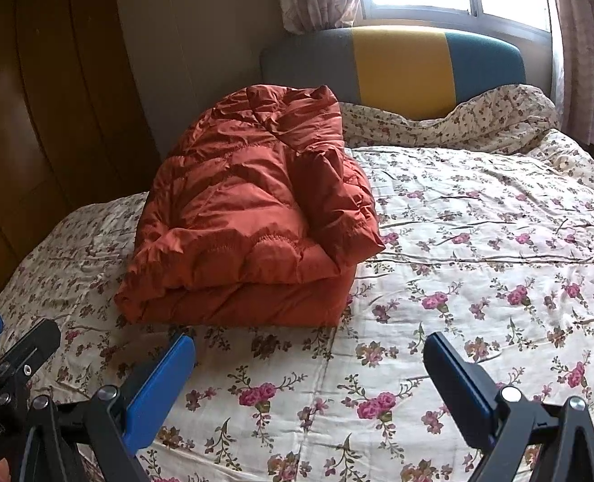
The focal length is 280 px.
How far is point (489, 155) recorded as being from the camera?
483mm

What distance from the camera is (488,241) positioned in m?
0.30

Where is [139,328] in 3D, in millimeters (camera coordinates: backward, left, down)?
(-281, 192, 102)

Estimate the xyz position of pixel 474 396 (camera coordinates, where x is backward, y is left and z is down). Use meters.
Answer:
(-0.061, -0.054, 0.047)

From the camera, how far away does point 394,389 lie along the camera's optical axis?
0.19 m

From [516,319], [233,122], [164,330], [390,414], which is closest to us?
[390,414]

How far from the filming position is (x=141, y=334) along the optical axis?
27.4 cm

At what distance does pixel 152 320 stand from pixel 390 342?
0.25 metres

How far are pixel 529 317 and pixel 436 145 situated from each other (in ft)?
3.06

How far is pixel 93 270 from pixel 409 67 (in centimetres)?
122.5

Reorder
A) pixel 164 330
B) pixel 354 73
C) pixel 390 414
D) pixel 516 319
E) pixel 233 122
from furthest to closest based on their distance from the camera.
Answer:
pixel 354 73
pixel 233 122
pixel 164 330
pixel 516 319
pixel 390 414

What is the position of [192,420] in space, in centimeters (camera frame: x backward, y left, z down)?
(-18.7, 9.2, 15.2)

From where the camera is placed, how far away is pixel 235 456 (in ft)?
0.53

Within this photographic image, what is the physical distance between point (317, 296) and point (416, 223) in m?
0.19

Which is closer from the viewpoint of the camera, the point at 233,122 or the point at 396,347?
the point at 396,347

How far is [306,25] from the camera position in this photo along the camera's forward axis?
3.276 ft

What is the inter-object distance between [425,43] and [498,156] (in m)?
0.75

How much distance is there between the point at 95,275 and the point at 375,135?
103.1 centimetres

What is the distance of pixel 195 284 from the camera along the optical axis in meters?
0.23

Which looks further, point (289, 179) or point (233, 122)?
point (233, 122)

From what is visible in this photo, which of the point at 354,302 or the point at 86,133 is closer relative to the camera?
the point at 354,302

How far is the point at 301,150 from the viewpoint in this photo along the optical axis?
0.28 meters

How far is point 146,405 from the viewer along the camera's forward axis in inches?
2.60
